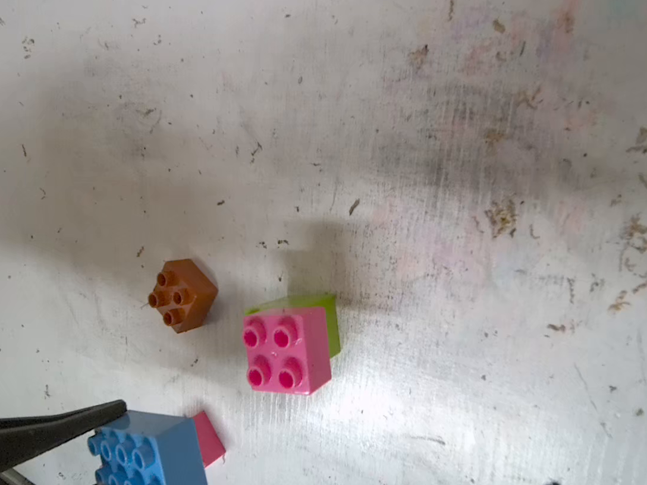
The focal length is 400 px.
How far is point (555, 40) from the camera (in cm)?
15.8
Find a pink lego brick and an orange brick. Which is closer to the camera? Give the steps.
Pink lego brick: at (283, 336), depth ≈ 16.8 cm
Orange brick: at (184, 291), depth ≈ 24.4 cm
Compare the depths: 16.8 < 24.4
Answer: pink lego brick
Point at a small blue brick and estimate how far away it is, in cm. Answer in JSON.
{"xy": [148, 450], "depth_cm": 18.9}
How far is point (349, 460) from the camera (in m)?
0.227
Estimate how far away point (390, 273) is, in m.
0.202
